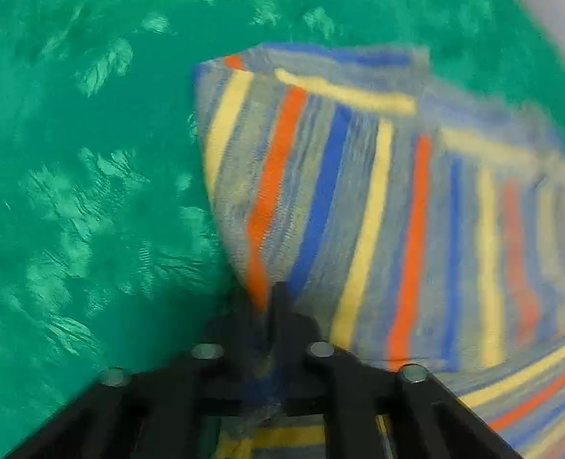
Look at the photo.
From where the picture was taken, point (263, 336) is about 11.1 cm away.
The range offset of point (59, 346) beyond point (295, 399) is 2.6 cm.
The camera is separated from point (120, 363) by 9.9 cm.
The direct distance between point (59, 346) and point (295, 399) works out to 10.1 cm.
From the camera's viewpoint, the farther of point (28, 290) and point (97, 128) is point (97, 128).
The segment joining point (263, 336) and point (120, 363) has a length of 5.9 cm.
